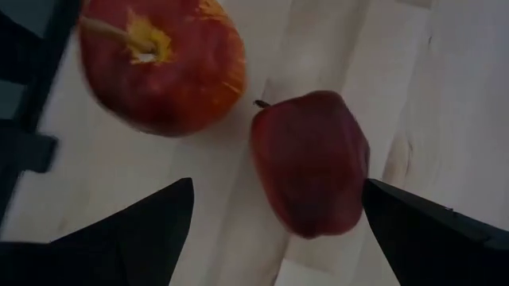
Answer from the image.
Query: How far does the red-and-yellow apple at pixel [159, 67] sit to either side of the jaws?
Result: Left by 0.048 m
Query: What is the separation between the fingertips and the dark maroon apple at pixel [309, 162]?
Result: 0.017 m
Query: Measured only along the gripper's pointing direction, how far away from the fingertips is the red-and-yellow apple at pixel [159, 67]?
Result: 0.008 m
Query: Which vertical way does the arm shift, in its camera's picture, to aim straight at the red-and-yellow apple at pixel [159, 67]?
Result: Up
